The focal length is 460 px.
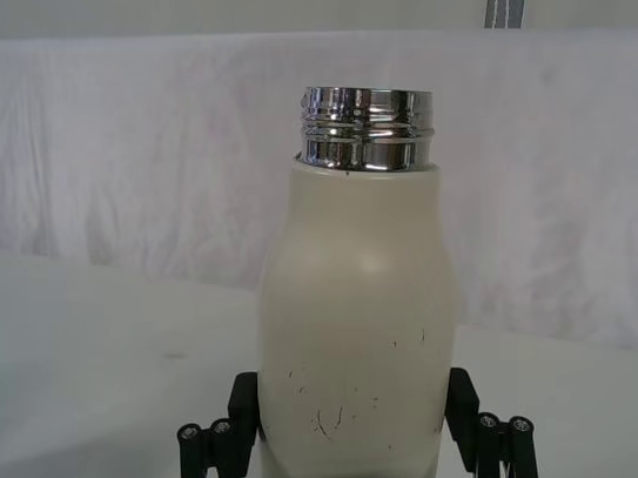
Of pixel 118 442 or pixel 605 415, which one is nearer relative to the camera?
pixel 118 442

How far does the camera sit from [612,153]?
18.31 inches

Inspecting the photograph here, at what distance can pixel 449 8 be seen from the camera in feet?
2.274

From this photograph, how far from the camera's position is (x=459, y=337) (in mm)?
465

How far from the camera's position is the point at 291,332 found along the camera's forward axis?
14.1 centimetres

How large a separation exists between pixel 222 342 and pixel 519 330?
1.119 ft

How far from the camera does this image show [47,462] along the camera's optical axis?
0.298 m

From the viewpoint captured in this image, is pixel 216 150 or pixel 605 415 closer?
pixel 605 415

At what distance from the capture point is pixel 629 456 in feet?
0.990

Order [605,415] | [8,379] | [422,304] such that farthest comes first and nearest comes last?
[8,379], [605,415], [422,304]

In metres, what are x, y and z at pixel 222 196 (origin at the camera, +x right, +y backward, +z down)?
(-0.129, -0.627, -0.057)

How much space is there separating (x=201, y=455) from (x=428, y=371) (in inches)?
2.99

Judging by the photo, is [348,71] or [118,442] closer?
[118,442]

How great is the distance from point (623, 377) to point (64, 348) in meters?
0.503

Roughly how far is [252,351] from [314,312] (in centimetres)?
31.2

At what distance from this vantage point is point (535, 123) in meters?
0.481

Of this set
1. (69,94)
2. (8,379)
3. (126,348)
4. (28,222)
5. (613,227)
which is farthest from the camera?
(28,222)

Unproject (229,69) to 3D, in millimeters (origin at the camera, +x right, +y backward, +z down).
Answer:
(-111, -579, -212)

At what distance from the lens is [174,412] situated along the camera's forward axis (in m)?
0.346

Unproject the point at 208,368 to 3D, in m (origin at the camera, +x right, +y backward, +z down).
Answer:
(-0.095, -0.404, 0.112)

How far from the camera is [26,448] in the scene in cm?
30.9

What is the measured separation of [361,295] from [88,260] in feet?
2.328

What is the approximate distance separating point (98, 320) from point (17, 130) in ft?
1.359
